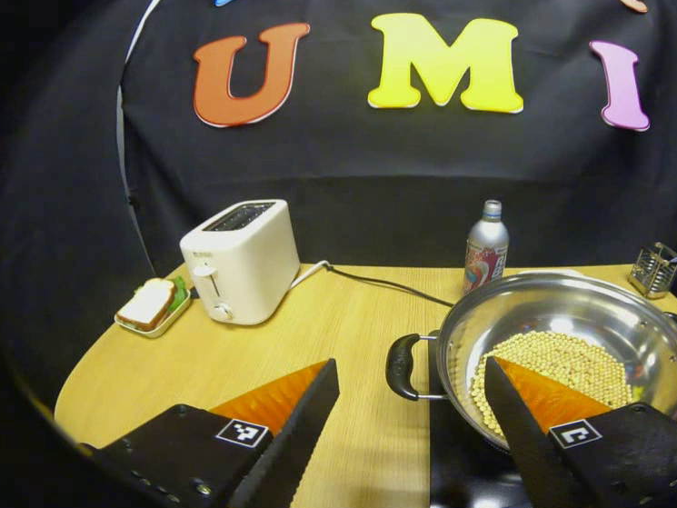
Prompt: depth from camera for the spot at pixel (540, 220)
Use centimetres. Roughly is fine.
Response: 55 cm

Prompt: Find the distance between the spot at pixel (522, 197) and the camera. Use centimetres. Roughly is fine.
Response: 55 cm

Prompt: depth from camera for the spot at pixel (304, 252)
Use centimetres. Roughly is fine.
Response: 73 cm

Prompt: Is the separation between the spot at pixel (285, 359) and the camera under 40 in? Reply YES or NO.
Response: YES

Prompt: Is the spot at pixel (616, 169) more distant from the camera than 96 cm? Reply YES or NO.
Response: NO

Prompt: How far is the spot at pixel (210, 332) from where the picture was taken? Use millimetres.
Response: 431 mm

